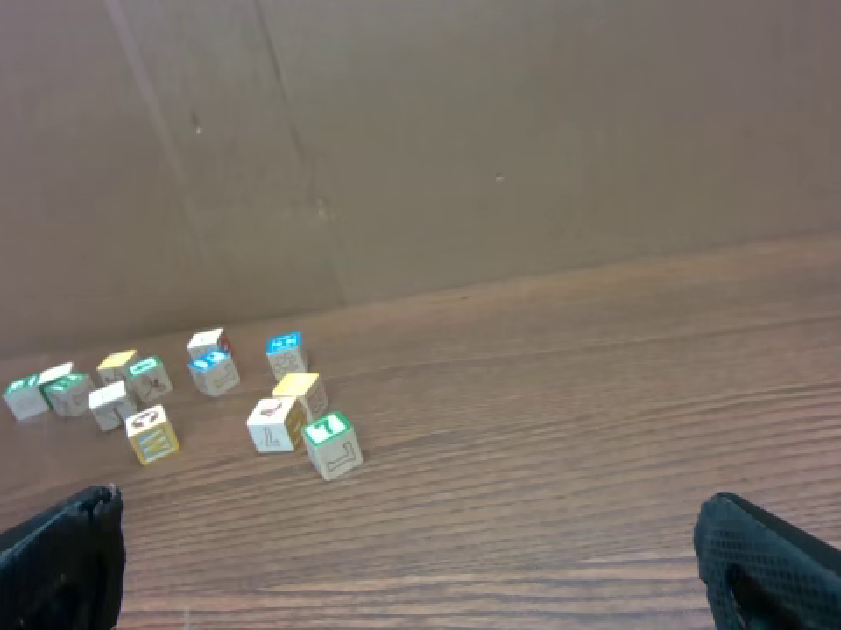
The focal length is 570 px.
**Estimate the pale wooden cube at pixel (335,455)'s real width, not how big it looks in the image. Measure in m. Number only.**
0.03

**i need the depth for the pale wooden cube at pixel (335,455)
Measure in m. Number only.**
0.39

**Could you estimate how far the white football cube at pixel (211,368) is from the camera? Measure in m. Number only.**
0.52

